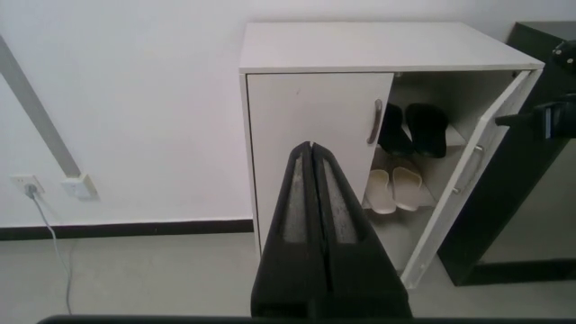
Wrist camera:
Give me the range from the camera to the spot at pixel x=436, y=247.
approximately 34.4 inches
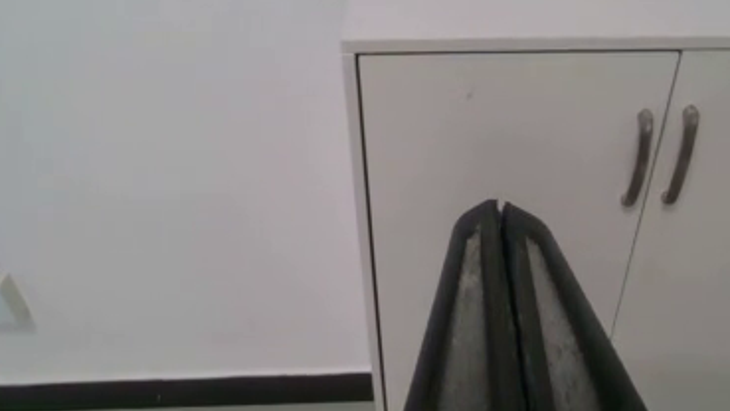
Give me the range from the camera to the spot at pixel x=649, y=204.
approximately 23.2 inches
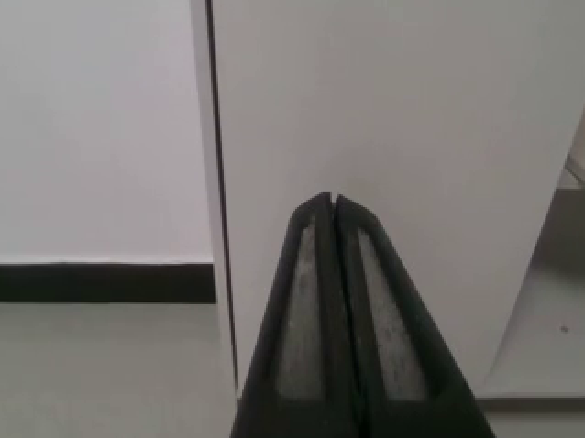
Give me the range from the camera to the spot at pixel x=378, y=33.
approximately 15.3 inches
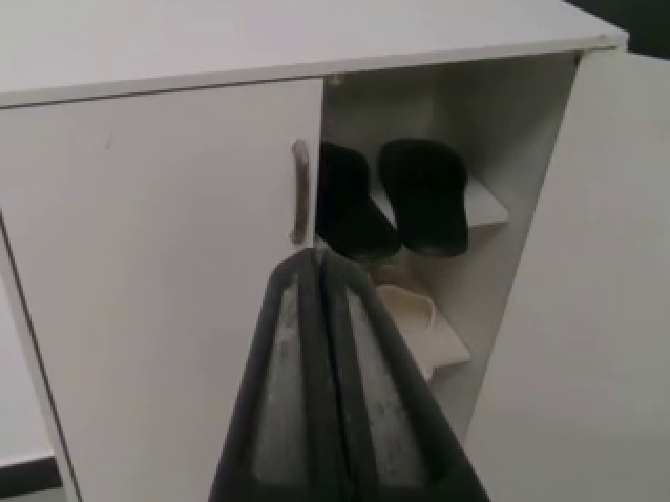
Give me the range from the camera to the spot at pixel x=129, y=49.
approximately 20.5 inches
